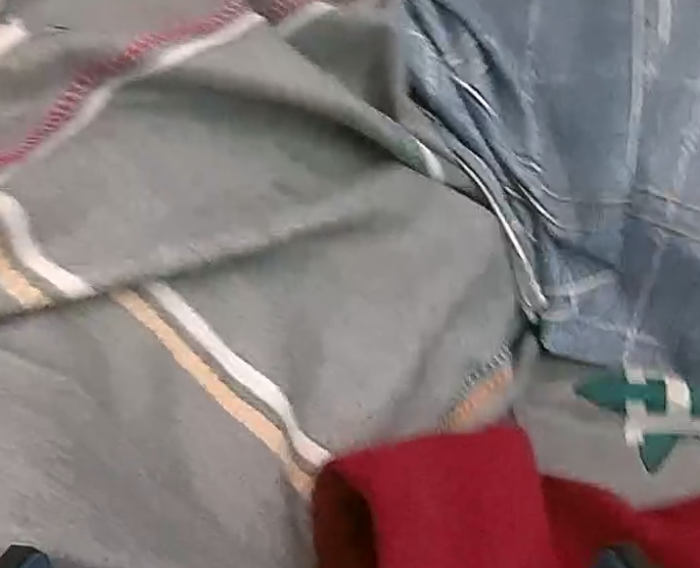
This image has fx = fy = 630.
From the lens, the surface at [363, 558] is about 192 mm away.
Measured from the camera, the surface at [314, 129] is 247 mm away.
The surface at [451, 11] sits 331 mm from the camera.
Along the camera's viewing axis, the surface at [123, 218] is 182 mm out.
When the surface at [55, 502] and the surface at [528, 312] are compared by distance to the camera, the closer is the surface at [55, 502].
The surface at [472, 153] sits 311 mm from the camera.
